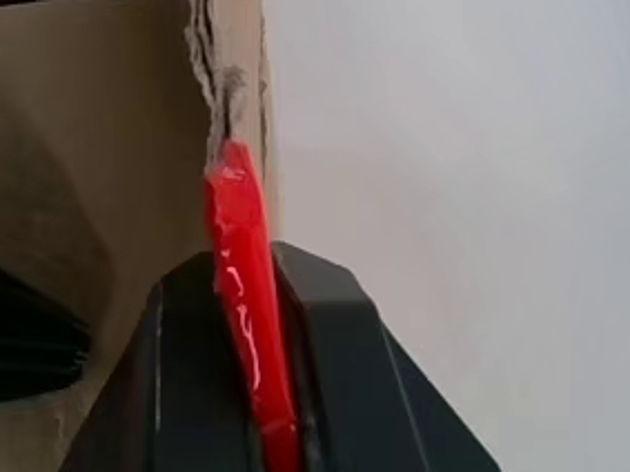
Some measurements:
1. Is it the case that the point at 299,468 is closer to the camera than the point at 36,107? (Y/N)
Y
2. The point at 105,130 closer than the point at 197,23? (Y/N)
N
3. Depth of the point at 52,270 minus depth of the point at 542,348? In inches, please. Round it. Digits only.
-3
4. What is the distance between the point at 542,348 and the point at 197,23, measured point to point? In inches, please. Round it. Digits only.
5
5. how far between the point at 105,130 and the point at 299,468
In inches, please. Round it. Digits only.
3
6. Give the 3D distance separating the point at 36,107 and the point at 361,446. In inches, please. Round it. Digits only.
3
